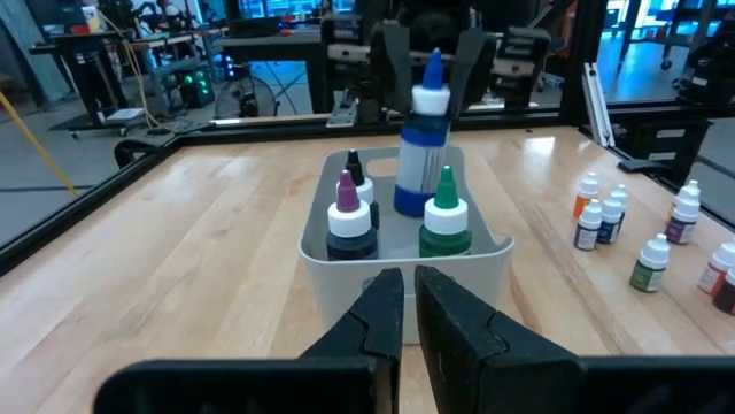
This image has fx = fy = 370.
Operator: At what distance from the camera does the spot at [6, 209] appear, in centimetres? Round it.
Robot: 234 cm
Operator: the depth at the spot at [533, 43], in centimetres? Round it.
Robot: 30 cm
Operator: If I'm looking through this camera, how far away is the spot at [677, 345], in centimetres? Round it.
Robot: 26 cm
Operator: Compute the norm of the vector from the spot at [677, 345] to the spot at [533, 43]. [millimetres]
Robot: 249 mm
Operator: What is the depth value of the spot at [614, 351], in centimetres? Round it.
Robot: 26 cm
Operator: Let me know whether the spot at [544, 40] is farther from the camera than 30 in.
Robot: no
